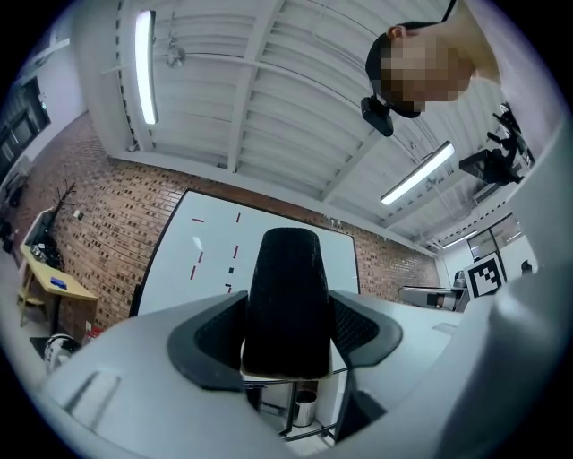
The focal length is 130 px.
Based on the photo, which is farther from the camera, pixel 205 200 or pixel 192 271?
pixel 205 200

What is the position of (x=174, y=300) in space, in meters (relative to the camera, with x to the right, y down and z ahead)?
(-0.479, 0.309, 0.435)

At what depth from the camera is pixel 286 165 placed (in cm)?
185.9

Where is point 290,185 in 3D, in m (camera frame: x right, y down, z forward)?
(0.063, -0.720, 2.199)

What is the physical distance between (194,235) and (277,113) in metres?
1.519

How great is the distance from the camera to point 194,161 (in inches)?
71.64

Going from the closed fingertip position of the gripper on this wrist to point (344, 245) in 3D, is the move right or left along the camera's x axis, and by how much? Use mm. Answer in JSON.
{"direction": "right", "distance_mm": 404}

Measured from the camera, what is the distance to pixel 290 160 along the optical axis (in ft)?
5.861

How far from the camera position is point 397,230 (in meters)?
2.971

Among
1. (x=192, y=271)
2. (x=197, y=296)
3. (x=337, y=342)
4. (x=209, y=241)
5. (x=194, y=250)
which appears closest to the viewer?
(x=337, y=342)

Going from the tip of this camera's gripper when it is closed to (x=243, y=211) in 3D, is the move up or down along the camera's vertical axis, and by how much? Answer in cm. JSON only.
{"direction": "up", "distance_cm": 15.1}

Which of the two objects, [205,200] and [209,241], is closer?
[209,241]

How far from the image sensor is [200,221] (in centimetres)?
63.4

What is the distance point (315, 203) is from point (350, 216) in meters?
0.755

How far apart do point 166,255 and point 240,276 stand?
36.9 centimetres

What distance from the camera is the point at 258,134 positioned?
4.883 feet

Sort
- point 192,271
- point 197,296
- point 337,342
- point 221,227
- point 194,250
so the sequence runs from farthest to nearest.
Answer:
1. point 221,227
2. point 194,250
3. point 192,271
4. point 197,296
5. point 337,342

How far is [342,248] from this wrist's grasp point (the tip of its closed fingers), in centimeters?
88.5

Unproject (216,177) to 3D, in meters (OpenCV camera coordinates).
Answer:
(-0.958, -0.694, 1.653)

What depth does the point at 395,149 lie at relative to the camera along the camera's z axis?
4.512 feet

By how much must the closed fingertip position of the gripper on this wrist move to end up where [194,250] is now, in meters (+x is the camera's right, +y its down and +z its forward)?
(-0.443, 0.053, 0.454)

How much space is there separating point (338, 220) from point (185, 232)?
2082mm

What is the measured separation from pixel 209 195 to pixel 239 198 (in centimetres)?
94.1

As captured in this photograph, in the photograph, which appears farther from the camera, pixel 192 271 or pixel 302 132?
pixel 302 132

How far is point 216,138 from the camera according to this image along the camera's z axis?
1.512 meters

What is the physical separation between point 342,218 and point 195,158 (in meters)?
2.613

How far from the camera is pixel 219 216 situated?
27.06 inches
